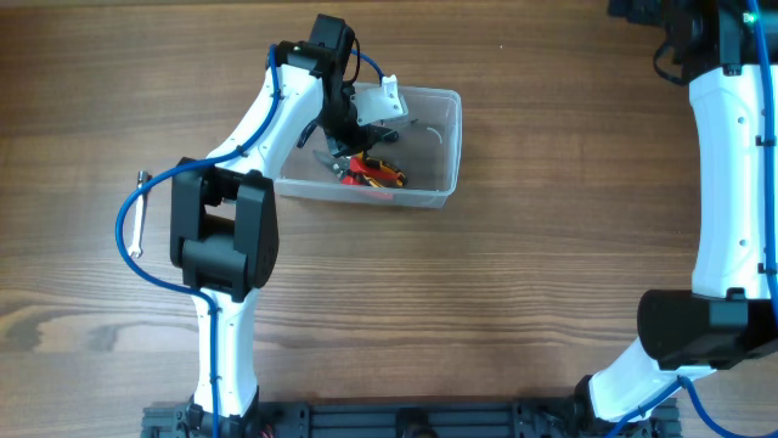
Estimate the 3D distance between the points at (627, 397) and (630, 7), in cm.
42.3
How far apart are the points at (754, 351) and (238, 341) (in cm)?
49.5
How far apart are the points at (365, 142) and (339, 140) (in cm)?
4.2
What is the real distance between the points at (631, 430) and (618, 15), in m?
0.499
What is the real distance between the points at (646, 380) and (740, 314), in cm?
17.4
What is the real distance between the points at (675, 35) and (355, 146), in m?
0.454
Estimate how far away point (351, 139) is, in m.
0.816
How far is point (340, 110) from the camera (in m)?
0.769
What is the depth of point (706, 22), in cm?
43.5
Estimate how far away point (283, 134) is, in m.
0.580
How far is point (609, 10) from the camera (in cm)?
63.2
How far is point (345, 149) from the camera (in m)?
0.815
